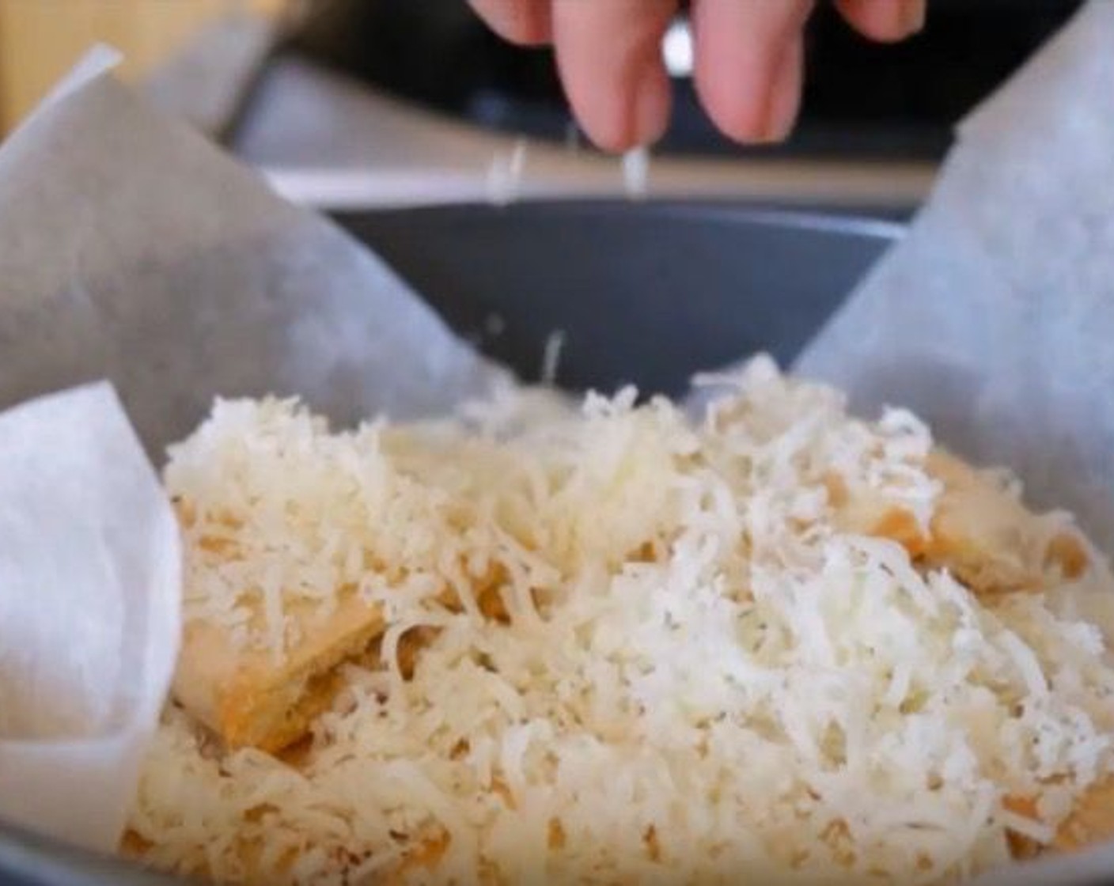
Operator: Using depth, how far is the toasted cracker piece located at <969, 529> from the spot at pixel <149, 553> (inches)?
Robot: Around 5.7 inches, point to point.
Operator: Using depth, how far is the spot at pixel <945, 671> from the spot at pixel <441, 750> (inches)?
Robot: Around 3.3 inches, point to point.
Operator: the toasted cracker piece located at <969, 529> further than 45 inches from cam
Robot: No.
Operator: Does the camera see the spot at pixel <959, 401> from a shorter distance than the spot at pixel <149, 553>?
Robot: No.
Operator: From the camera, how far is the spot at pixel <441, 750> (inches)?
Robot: That's 19.9 inches.
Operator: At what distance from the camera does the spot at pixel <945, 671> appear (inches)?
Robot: The camera is 19.4 inches from the spot at pixel <945, 671>.
